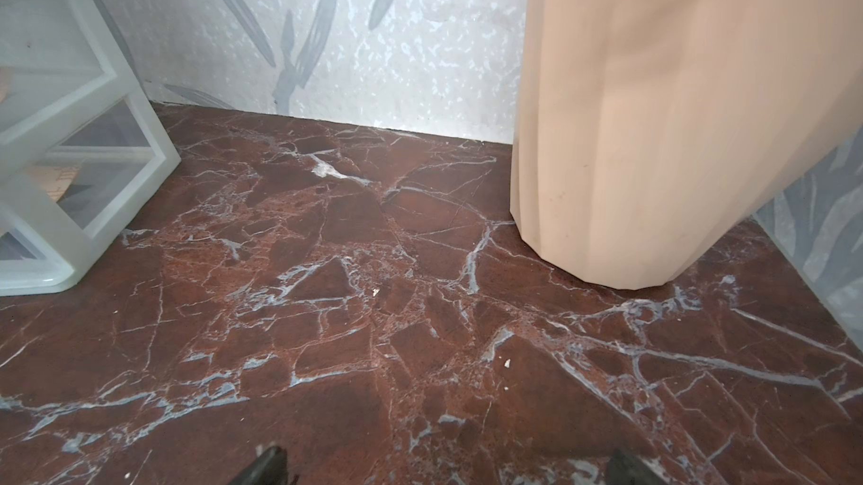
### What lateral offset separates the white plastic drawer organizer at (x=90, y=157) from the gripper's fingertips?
left 13.7 in

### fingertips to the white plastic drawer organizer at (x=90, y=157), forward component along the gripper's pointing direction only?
roughly 10.3 in

